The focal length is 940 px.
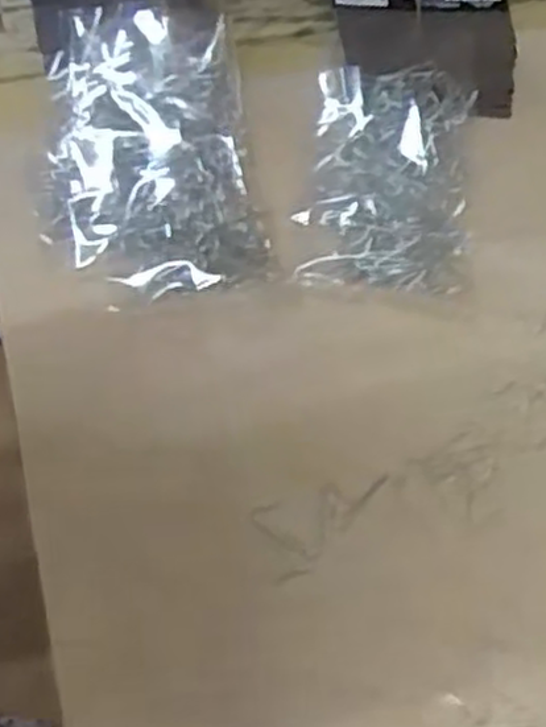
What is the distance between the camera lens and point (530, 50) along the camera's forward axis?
59.0cm

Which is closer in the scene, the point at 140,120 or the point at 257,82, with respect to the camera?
the point at 140,120

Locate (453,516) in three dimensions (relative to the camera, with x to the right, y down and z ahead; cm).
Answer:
(7.7, 6.5, 42.5)

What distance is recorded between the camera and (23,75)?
54.8 centimetres

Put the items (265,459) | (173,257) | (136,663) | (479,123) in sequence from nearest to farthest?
(136,663)
(265,459)
(173,257)
(479,123)

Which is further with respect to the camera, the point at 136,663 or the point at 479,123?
the point at 479,123

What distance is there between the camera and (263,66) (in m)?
0.576

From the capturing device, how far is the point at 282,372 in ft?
1.473

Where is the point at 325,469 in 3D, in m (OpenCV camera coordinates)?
(0.023, 0.046, 0.427)

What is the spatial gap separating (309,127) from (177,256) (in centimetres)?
12.4

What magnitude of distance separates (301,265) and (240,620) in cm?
17.8

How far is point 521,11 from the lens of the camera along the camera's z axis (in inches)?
24.15

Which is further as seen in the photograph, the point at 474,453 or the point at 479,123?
the point at 479,123

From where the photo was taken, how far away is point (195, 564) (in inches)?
15.92

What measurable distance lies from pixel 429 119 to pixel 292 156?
0.080 meters

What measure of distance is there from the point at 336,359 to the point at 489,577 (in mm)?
116

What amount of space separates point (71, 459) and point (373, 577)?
0.457 ft

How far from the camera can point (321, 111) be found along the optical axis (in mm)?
527

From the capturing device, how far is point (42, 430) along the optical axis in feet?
1.409

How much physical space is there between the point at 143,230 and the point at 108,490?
135mm

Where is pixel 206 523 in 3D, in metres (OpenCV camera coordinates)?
(-0.029, 0.067, 0.413)

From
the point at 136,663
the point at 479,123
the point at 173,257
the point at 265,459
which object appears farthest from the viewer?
the point at 479,123

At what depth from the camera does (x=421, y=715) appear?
0.381m
